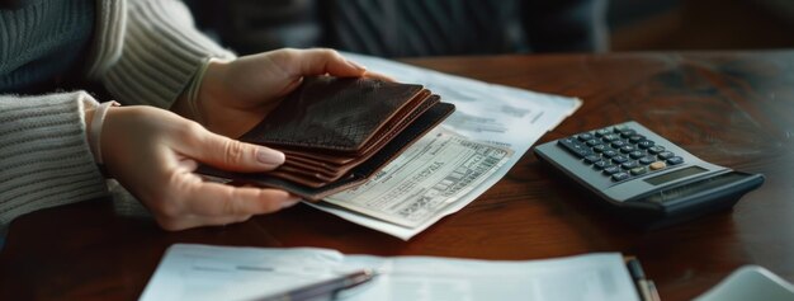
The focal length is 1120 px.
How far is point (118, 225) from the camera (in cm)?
74.4
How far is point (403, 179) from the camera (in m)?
0.778
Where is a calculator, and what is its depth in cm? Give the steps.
Pixel: (646, 174)
Edge pixels: (534, 149), (757, 187)
Apparent size = √((757 − 534)² + (187 − 149)²) = 226 px
Actual size ≈ 15.0 cm
Depth = focal length × actual size ÷ apparent size = 1120 × 15.0 ÷ 226 = 74.3 cm
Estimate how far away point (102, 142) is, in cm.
76.4
